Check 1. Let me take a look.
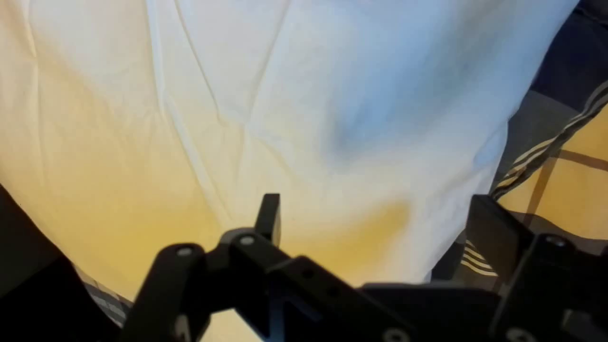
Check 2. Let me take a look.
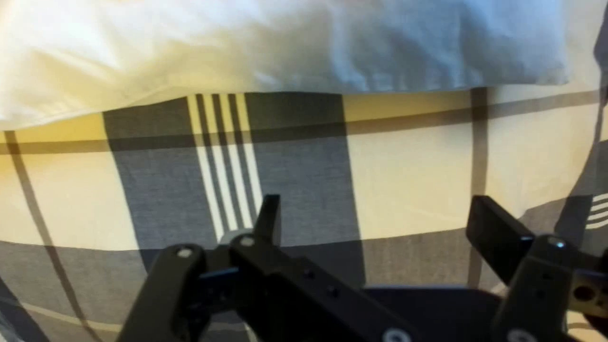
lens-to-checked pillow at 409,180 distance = 23.2 cm.
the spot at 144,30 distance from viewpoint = 16.0 cm.
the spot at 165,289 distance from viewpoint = 9.3 cm.
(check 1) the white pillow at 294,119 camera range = 20.6 cm.
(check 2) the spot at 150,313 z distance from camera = 8.5 cm.
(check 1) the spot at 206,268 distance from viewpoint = 11.1 cm.
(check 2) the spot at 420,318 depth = 8.5 cm.
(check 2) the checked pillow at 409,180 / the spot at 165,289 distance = 17.7 cm.
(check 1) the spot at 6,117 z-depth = 29.8 cm.
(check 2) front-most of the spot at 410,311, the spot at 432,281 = The spot at 410,311.
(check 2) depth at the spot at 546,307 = 7.9 cm.
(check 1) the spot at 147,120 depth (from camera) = 23.4 cm.
